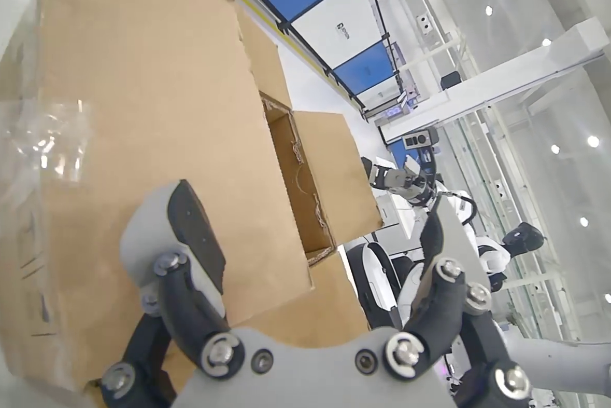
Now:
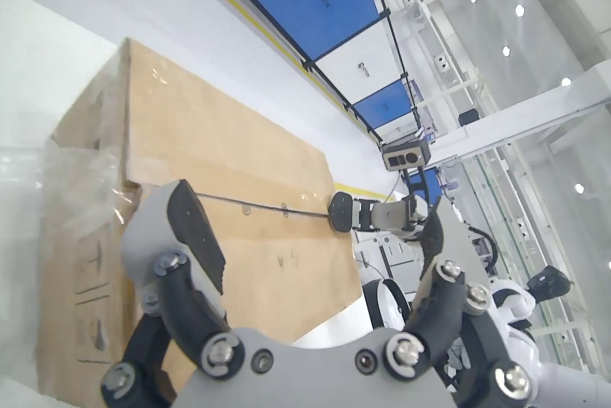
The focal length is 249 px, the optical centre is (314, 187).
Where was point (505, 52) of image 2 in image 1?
[487, 11]
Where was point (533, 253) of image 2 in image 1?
[509, 211]
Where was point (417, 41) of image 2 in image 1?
[398, 0]
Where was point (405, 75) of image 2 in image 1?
[386, 36]
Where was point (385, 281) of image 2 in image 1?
[370, 245]
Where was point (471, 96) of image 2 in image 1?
[454, 58]
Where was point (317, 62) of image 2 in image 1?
[293, 23]
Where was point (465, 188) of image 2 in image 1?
[446, 152]
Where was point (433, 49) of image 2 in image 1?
[415, 8]
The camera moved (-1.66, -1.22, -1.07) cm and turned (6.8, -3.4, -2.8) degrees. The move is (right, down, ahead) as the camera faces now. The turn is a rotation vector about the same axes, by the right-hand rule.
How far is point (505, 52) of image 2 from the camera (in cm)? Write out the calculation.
Match in image 1: (487, 11)
Lens distortion: too large to triangulate
Estimated depth ≈ 523.7 cm
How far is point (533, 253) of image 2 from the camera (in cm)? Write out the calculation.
Match in image 1: (509, 211)
Lens distortion: too large to triangulate
Estimated depth ≈ 539.2 cm
